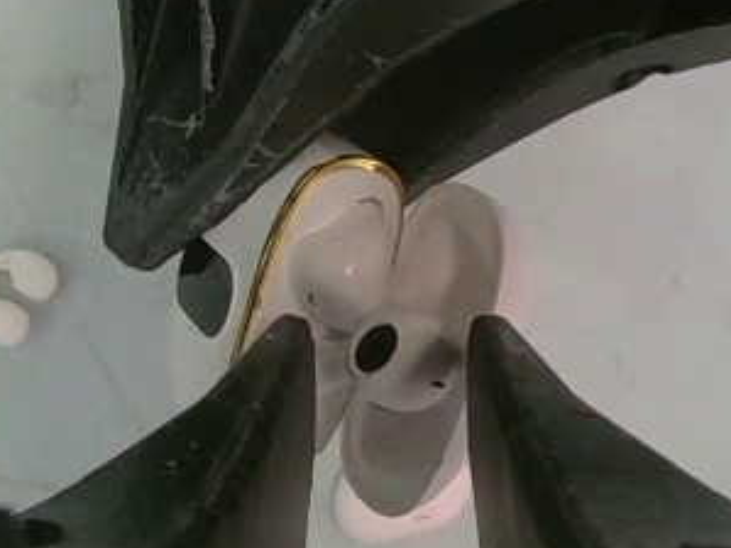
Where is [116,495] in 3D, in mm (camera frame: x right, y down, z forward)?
(-20, 18, 86)

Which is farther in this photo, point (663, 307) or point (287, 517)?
point (663, 307)

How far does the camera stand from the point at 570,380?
505mm

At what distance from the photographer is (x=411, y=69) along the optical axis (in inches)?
6.17

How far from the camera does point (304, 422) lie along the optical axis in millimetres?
132

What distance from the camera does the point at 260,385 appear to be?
0.113 m

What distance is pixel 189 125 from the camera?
155 millimetres

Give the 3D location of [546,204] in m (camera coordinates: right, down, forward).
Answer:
(0.078, -0.030, 0.452)

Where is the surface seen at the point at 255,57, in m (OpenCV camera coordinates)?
(-0.015, -0.029, 0.140)

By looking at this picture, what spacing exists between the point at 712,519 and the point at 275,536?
0.145 ft

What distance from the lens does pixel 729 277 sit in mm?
579

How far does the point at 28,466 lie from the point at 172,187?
7.77 inches

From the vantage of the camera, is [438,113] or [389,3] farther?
[438,113]

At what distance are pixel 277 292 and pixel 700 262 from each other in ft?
1.463

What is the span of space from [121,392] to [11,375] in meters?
0.038

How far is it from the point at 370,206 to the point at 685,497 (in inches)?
3.08

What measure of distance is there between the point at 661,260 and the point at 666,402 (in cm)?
9.1

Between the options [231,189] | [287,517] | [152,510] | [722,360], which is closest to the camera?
[152,510]

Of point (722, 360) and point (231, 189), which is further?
point (722, 360)

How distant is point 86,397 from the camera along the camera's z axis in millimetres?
332

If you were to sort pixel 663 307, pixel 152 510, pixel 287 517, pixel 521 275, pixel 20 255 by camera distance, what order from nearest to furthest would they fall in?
pixel 152 510 < pixel 287 517 < pixel 20 255 < pixel 521 275 < pixel 663 307

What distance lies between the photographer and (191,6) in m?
0.152

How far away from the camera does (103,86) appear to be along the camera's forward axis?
0.992ft
